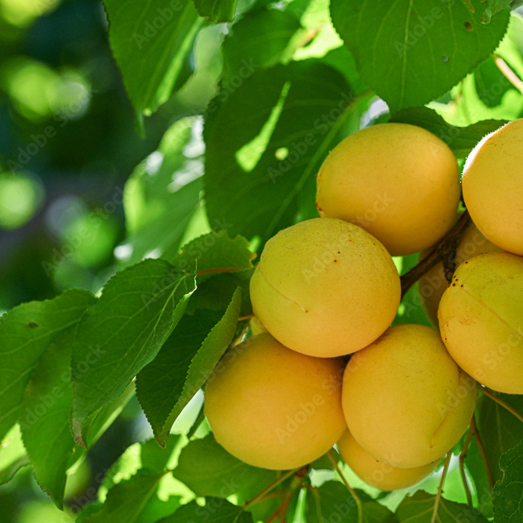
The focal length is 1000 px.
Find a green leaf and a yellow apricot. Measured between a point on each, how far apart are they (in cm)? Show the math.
Green leaf: pixel (124, 335), depth ≈ 30.9 cm
Yellow apricot: pixel (325, 287), depth ≈ 29.2 cm
Gap in the image plane ≈ 6.3 cm
Depth gap = 30.9 - 29.2 = 1.7 cm
Distance = sqrt(gap in the image plane^2 + depth gap^2) = sqrt(6.3^2 + 1.7^2) = 6.5 cm
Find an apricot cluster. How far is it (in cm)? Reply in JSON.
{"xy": [358, 300], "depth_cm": 29.4}
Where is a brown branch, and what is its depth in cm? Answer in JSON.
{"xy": [437, 256], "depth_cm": 32.6}
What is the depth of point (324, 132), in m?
0.38
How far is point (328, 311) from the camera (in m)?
0.29
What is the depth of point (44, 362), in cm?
33.9
